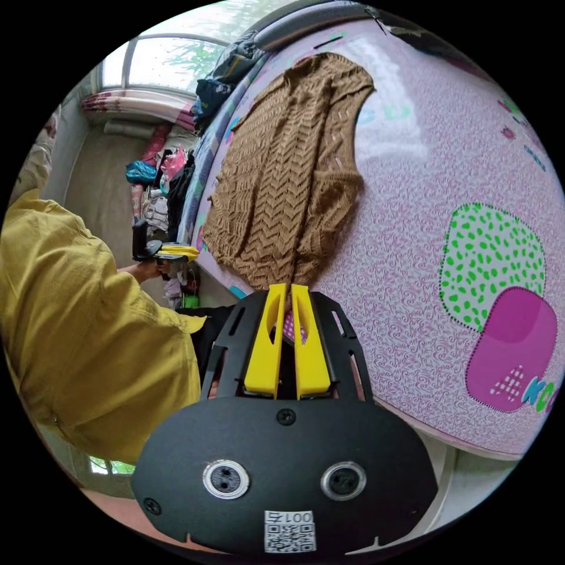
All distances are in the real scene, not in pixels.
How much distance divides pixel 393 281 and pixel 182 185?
1116 millimetres

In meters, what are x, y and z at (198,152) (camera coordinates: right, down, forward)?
(-0.566, -0.908, 0.792)

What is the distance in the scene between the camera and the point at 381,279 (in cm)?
14.2

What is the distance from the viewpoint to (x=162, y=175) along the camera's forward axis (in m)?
1.121

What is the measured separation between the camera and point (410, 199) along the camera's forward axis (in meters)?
0.115

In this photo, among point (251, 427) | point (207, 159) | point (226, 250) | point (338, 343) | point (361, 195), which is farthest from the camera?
point (207, 159)

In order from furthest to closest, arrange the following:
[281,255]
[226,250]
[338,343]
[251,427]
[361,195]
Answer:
[226,250] → [281,255] → [361,195] → [338,343] → [251,427]

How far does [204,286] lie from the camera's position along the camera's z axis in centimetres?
215.8

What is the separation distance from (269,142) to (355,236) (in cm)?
30.1

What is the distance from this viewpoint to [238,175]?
362 millimetres

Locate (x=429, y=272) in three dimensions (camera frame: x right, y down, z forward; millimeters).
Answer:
(125, -14, 107)

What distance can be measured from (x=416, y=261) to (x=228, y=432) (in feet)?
0.560

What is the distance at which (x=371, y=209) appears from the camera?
0.147 m

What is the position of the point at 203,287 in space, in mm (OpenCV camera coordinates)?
(-1112, -18, 2175)

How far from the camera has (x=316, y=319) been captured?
8.8 centimetres

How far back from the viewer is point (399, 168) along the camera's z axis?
0.383 feet

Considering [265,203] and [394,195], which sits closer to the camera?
[394,195]

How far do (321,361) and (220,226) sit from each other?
0.435 metres

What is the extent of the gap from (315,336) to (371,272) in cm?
10.8

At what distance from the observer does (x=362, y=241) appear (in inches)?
6.14

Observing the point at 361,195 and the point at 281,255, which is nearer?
the point at 361,195

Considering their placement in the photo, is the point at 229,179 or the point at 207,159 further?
the point at 207,159

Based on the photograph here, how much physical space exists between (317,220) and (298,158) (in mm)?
118
